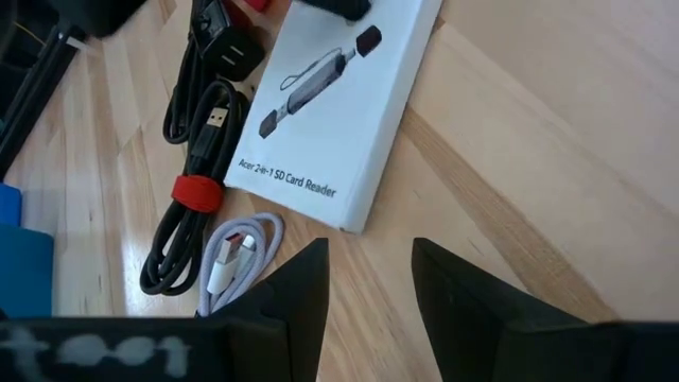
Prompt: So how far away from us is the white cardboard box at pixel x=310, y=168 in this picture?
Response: 0.154 m

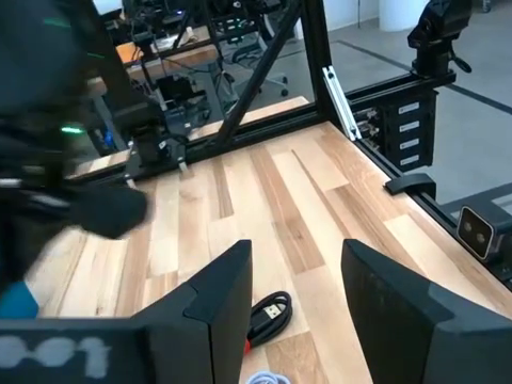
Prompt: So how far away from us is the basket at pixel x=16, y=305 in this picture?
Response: 0.407 m

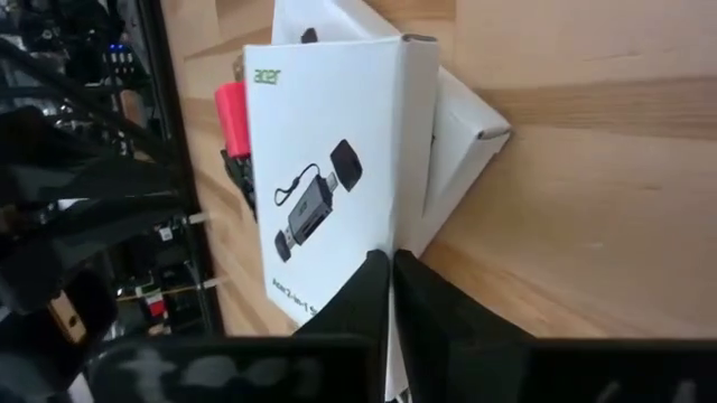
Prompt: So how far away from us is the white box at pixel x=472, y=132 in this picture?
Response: 0.084 m

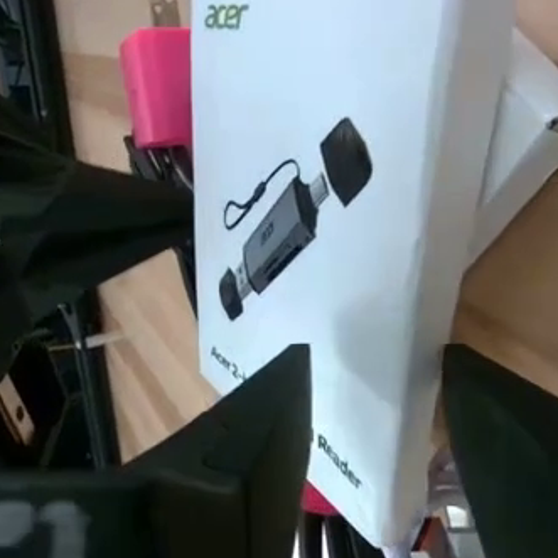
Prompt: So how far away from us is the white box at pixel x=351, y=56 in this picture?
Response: 0.094 m

